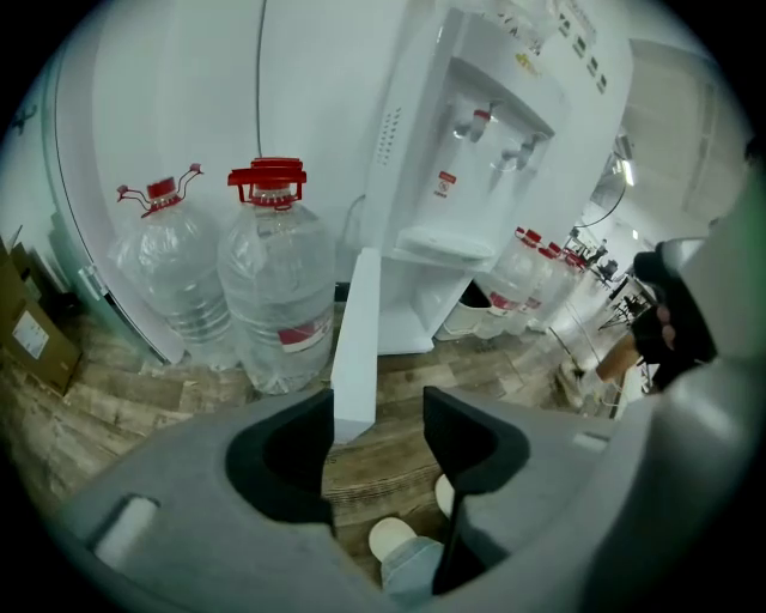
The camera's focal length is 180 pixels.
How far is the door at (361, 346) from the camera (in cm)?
16.2
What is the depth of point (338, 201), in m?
0.473
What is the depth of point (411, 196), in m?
0.272
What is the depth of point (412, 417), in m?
0.494
